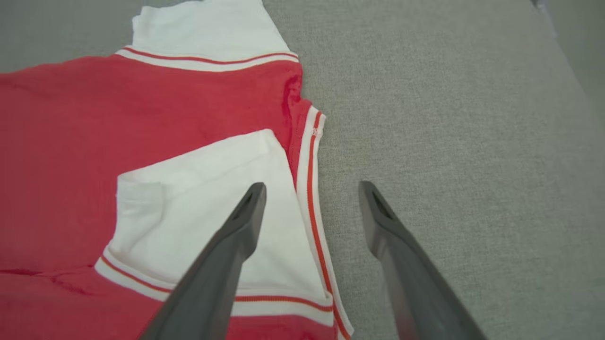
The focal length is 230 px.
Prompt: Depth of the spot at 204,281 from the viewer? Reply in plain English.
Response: Roughly 0.062 metres from the viewpoint.

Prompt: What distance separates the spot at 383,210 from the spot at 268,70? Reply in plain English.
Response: 0.160 metres

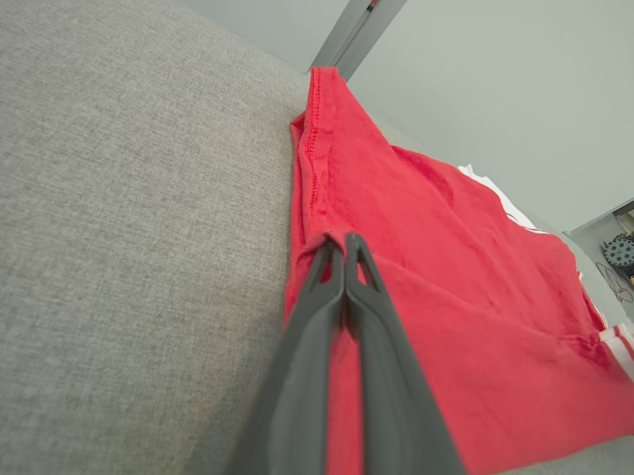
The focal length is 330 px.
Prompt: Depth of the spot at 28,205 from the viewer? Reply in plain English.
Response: Roughly 0.117 metres from the viewpoint.

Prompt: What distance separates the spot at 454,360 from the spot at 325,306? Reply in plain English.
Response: 0.144 metres

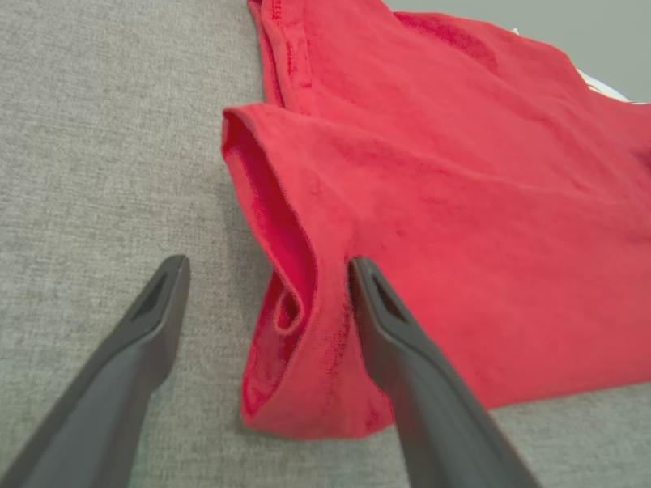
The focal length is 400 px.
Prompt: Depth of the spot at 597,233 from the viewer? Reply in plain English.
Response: Roughly 0.201 metres from the viewpoint.

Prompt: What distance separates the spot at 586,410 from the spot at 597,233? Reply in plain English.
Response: 0.090 metres

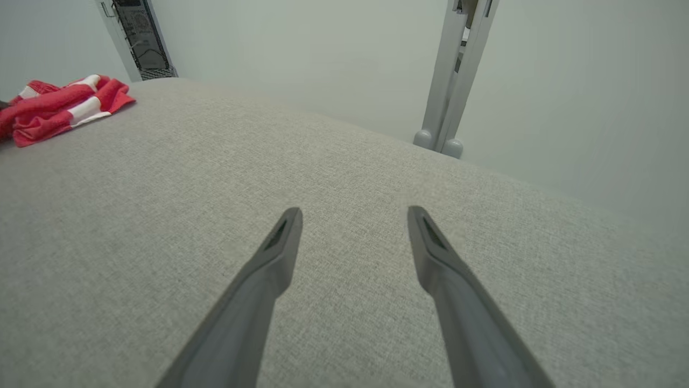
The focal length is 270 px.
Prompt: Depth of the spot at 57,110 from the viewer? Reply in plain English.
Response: Roughly 0.302 metres from the viewpoint.

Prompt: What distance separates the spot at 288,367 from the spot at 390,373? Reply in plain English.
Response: 0.048 metres

